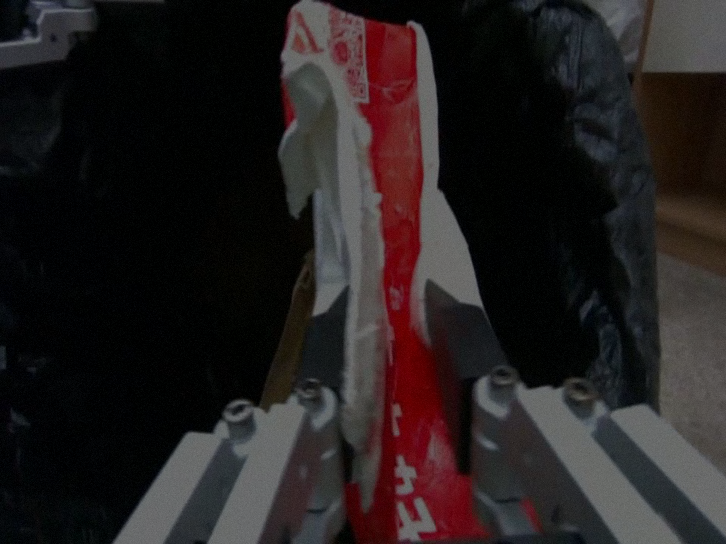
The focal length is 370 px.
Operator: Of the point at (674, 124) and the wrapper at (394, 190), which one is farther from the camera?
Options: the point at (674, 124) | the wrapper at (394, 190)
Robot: the point at (674, 124)
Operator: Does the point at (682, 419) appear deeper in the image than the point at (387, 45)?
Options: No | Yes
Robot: Yes
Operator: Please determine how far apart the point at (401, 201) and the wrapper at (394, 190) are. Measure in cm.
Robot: 0.4 cm
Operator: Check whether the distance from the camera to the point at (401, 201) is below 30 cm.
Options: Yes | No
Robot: Yes
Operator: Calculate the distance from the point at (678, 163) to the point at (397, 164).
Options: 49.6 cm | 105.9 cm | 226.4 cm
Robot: 105.9 cm
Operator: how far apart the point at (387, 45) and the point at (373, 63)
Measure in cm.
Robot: 0.9 cm
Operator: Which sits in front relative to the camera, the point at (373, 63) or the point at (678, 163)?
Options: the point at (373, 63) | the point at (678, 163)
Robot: the point at (373, 63)
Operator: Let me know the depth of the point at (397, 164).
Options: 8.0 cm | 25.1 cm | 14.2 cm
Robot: 14.2 cm
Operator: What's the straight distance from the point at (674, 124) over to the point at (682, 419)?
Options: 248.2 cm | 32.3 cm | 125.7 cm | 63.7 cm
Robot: 63.7 cm
